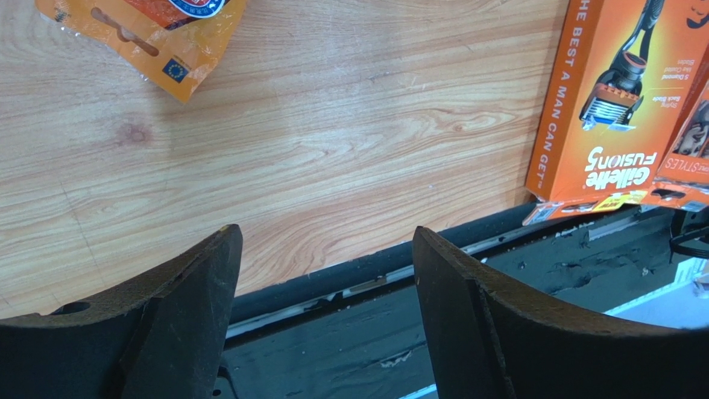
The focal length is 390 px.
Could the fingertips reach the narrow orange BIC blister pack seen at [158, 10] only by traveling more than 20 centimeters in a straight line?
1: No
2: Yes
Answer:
1
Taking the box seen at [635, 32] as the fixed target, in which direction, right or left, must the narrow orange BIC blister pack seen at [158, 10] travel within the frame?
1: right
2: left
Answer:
1
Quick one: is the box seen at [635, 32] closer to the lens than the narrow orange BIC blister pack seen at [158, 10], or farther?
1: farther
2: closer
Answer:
1
